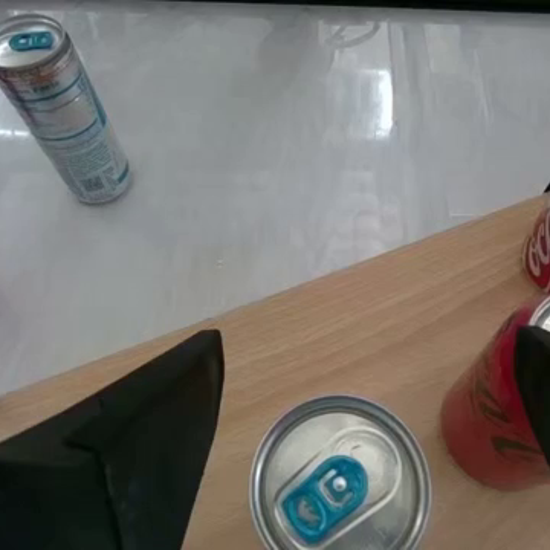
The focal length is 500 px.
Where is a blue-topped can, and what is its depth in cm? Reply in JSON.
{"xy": [339, 482], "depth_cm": 14.1}
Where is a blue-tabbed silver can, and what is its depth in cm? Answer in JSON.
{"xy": [29, 55], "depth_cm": 30.1}
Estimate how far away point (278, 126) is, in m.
0.46
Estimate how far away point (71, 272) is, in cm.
37.9
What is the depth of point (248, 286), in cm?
37.4
